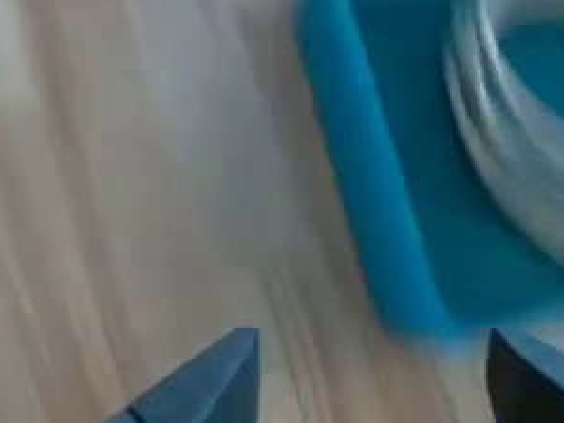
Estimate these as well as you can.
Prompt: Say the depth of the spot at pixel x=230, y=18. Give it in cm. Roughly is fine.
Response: About 28 centimetres from the camera.

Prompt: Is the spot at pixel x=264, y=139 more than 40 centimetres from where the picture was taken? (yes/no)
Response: No.

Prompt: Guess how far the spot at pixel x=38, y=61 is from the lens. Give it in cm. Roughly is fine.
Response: 26 centimetres.

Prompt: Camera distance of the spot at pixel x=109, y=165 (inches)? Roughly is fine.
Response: Maybe 10 inches.

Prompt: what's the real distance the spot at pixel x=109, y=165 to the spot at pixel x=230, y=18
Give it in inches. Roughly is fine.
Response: About 3 inches, straight-line.

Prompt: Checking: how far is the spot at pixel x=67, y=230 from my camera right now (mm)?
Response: 237 millimetres from the camera.

